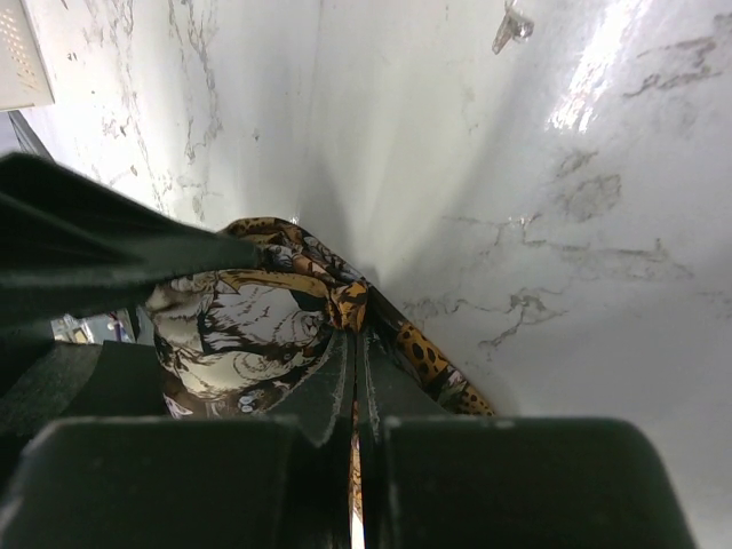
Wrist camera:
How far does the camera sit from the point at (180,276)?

13.4 cm.

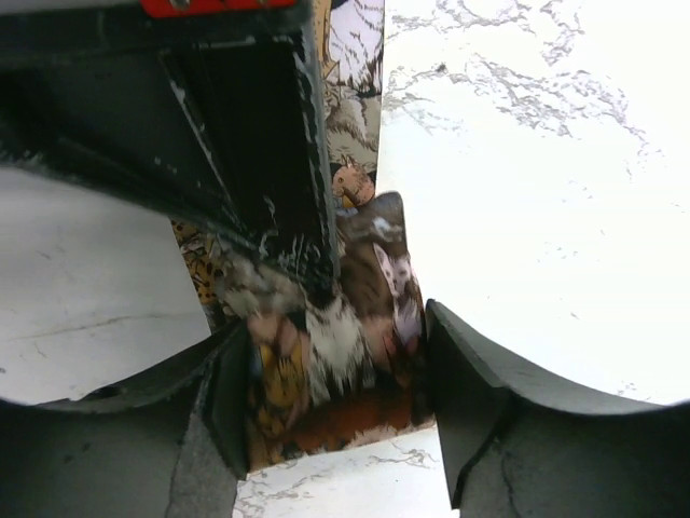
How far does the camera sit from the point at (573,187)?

16.4 cm.

